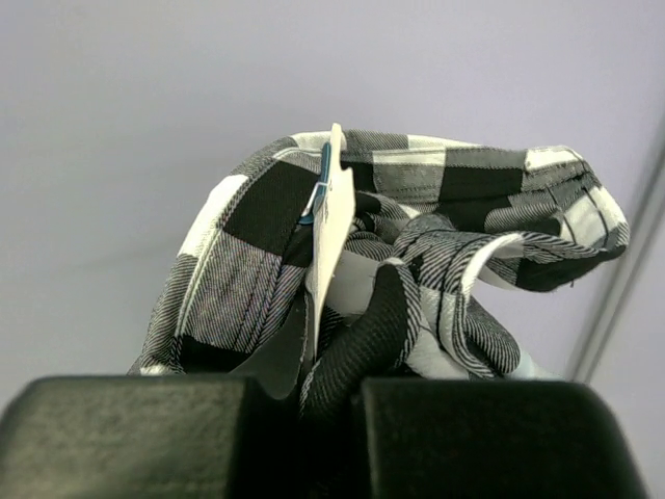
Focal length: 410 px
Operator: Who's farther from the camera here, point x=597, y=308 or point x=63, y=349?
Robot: Point x=597, y=308
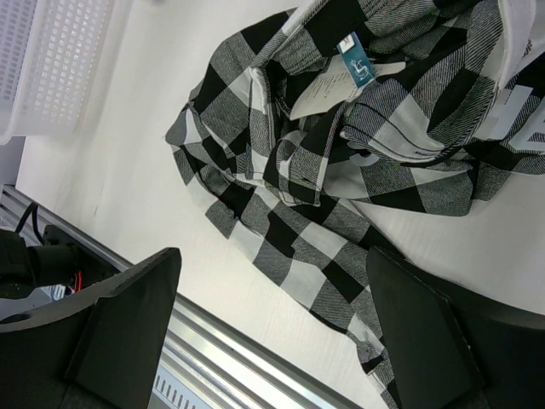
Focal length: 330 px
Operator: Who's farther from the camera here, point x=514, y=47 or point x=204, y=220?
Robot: Point x=204, y=220
